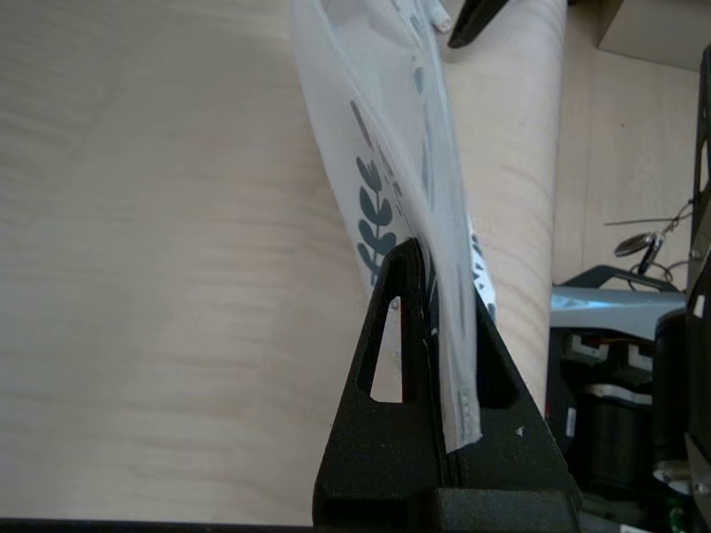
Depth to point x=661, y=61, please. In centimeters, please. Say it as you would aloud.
one hundred forty-three centimetres
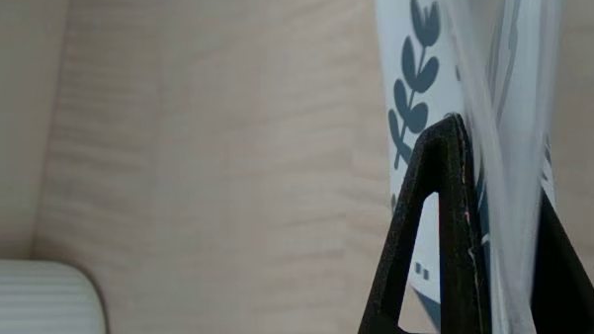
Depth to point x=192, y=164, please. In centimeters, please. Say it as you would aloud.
thirty-two centimetres
